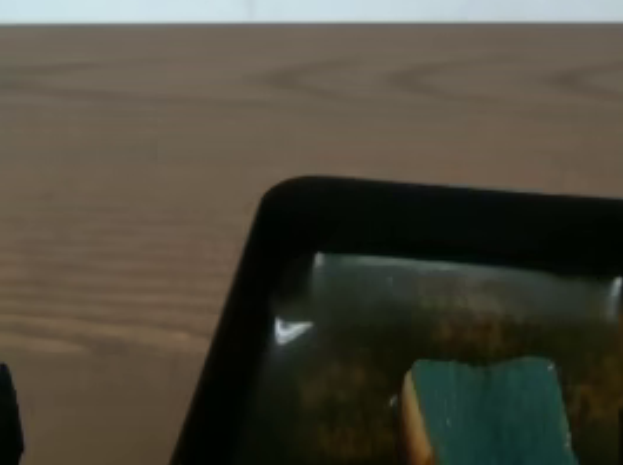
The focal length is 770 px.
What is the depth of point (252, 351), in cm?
31.0
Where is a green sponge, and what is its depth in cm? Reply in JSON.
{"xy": [499, 463], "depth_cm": 23.6}
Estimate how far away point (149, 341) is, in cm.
32.3
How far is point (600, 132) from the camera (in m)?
0.465
